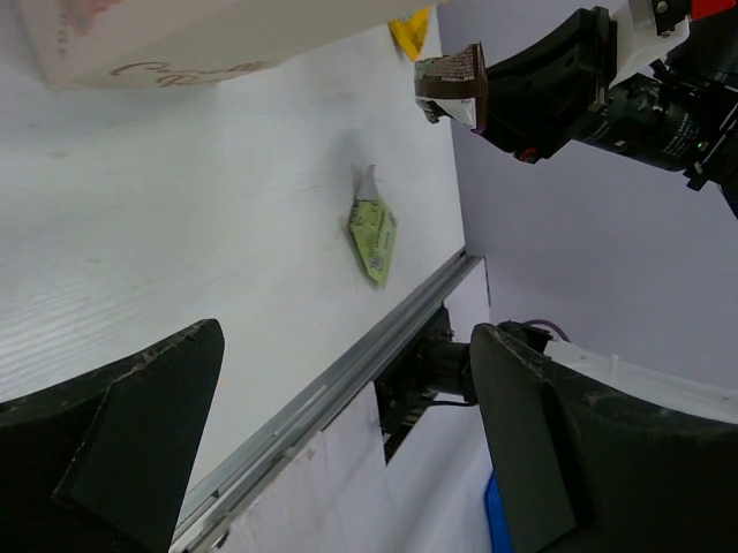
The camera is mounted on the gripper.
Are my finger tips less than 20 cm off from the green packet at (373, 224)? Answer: nope
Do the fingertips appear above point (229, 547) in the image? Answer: yep
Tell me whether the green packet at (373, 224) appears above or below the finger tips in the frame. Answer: above
